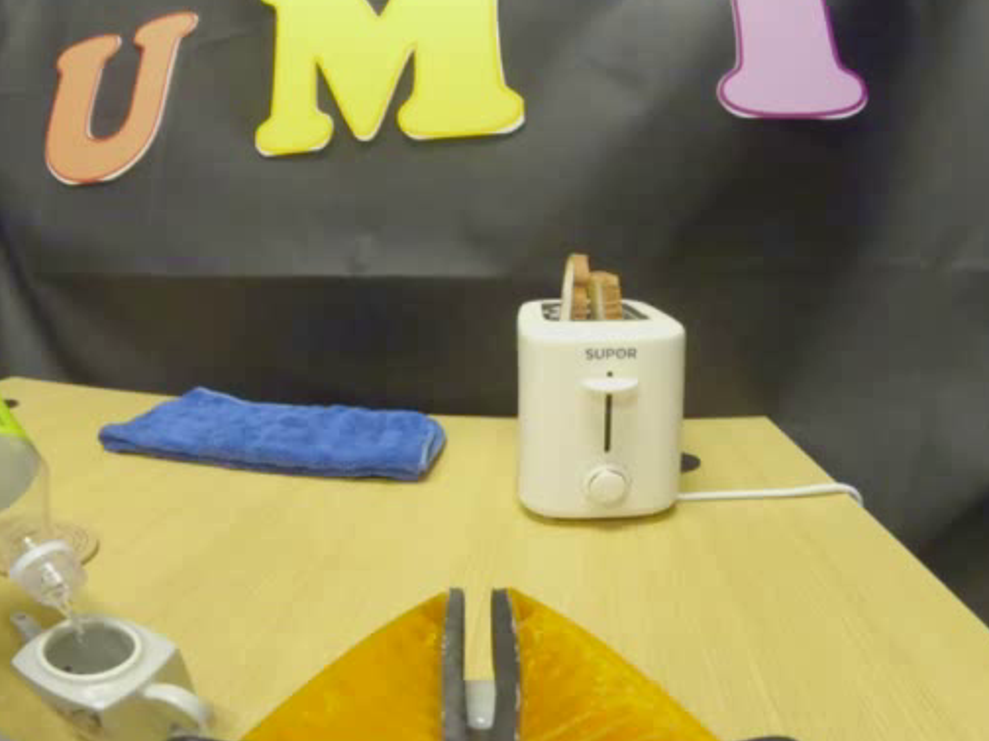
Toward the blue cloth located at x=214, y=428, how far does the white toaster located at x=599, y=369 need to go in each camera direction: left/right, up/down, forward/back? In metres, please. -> Left by 0.354 m, down by 0.087 m, forward by 0.166 m
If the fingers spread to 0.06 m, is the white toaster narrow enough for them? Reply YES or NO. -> NO
